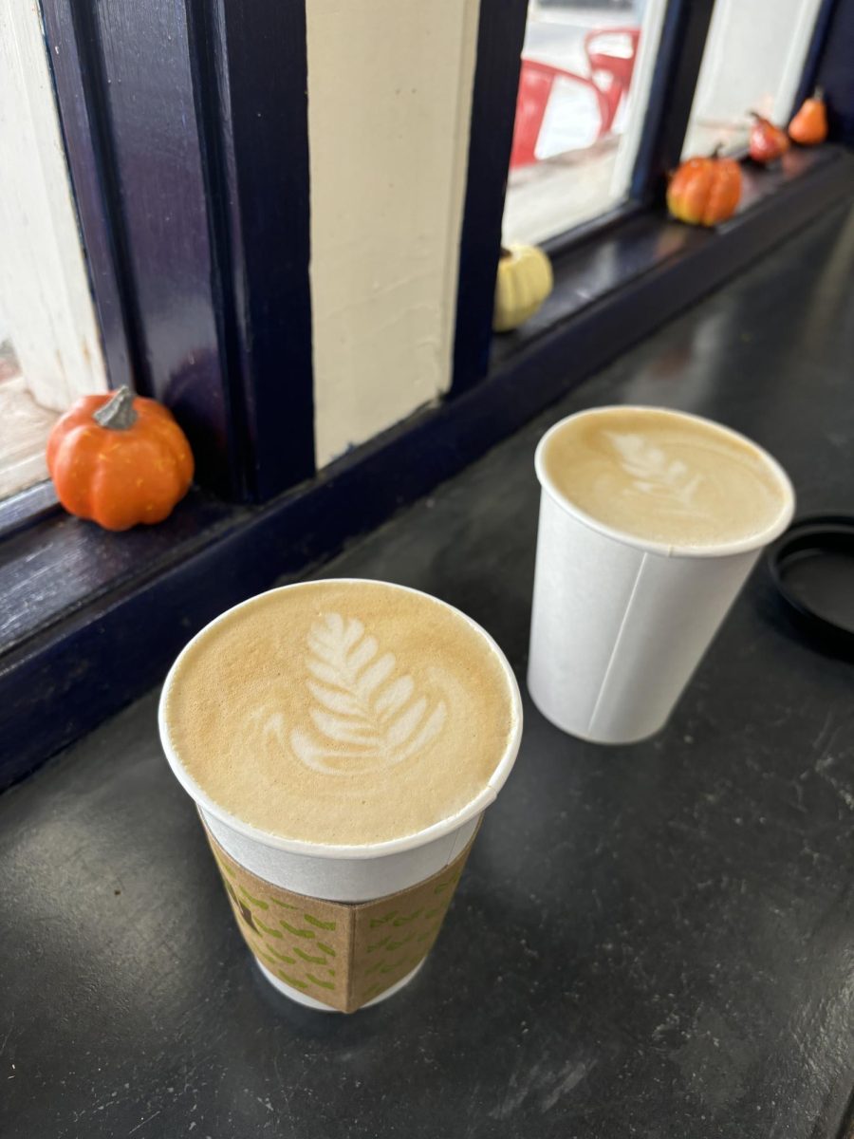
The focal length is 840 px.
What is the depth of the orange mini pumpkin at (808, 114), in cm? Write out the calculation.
Opposite edges: (818, 89), (818, 145)
Actual span ≈ 5.9 cm
Apparent span = 145 − 89 = 56 px
Depth = focal length × actual span / apparent span = 840 × 5.9 / 56 = 88.5 cm
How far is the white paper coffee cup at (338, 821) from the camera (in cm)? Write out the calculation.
Opposite edges: (338, 578), (338, 1012)
Actual span ≈ 10.1 cm
Apparent span = 1012 − 578 = 434 px
Depth = focal length × actual span / apparent span = 840 × 10.1 / 434 = 19.5 cm
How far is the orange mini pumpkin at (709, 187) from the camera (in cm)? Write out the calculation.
Opposite edges: (666, 191), (742, 191)
Actual span ≈ 5.9 cm
Apparent span = 742 − 666 = 76 px
Depth = focal length × actual span / apparent span = 840 × 5.9 / 76 = 65.2 cm
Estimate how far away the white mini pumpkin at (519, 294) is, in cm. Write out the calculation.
Opposite edges: (520, 245), (511, 331)
Actual span ≈ 5.0 cm
Apparent span = √((520 − 511)² + (331 − 245)²) = 86 px
Depth = focal length × actual span / apparent span = 840 × 5.0 / 86 = 48.8 cm
